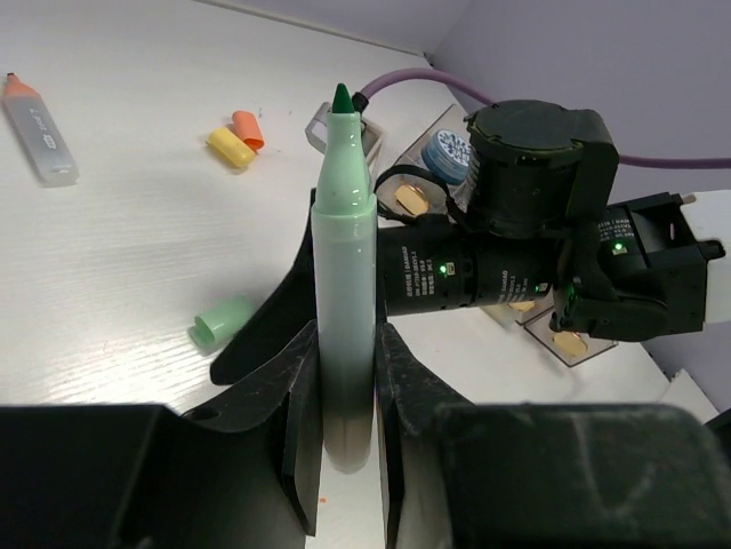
(1) From this vantage point, how far off is the spot at pixel (457,382)? No need to be exact.
Solution: roughly 42 centimeters
(2) Any idea how far the spot at pixel (457,382) is from the spot at pixel (681,300)? No need to be exact.
Solution: roughly 21 centimeters
(3) I want to know how far the spot at pixel (359,295) is from the camera. No need to be exact.
Solution: roughly 10 centimeters
